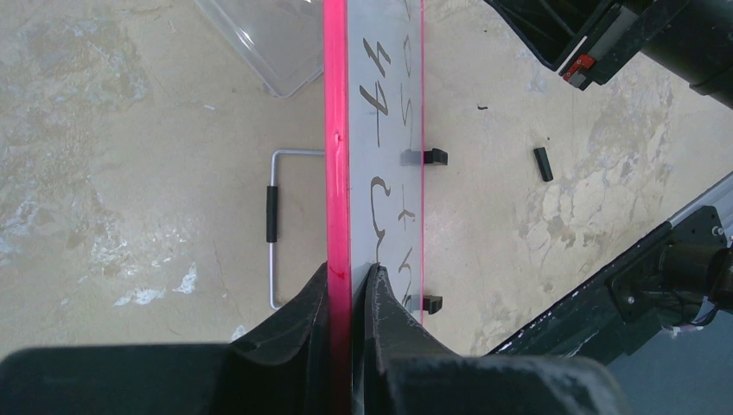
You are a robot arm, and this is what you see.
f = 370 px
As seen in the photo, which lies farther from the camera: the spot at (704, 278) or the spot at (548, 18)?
The spot at (704, 278)
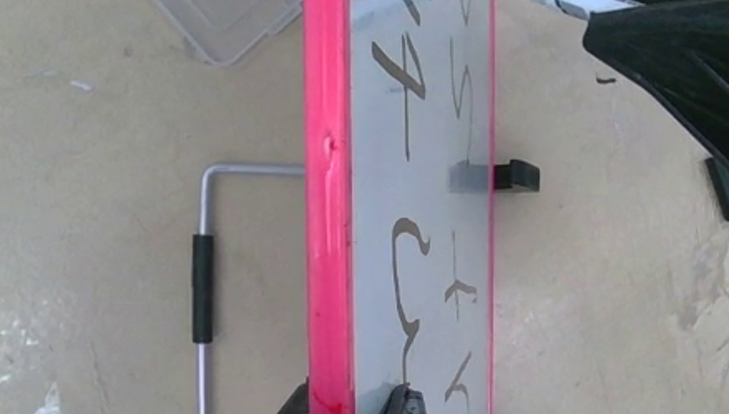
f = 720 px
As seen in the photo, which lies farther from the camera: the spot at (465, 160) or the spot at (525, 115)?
The spot at (525, 115)
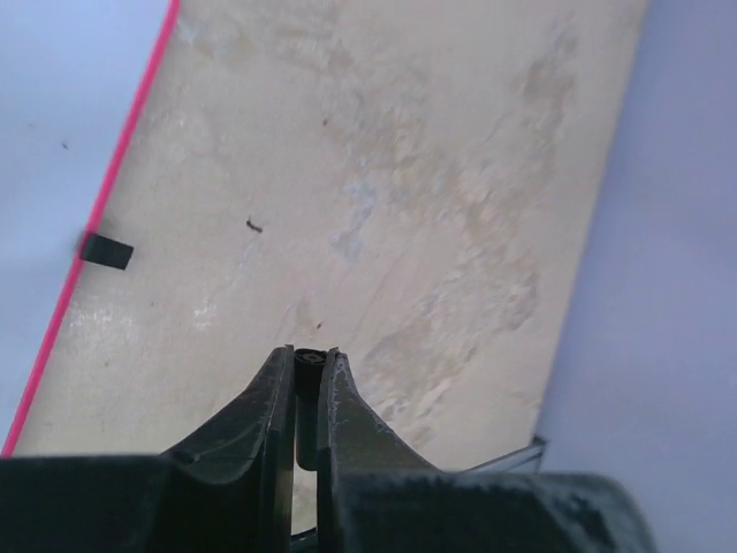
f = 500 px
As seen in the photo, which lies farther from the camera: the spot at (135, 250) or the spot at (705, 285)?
The spot at (705, 285)
